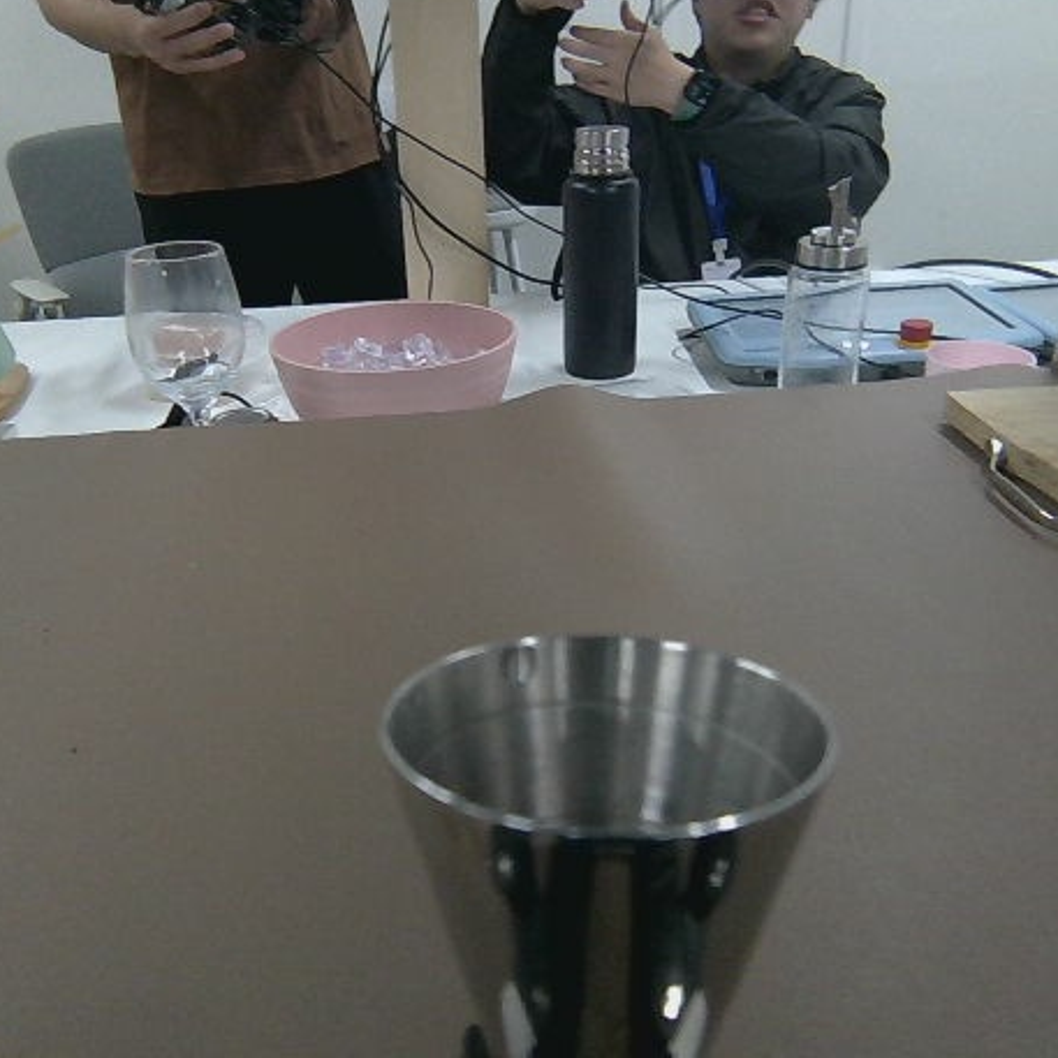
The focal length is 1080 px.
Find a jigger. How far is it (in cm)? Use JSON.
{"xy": [607, 792], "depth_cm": 17.1}
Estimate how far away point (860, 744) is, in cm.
36.6
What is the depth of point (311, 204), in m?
1.543
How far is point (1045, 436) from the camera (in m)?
0.553
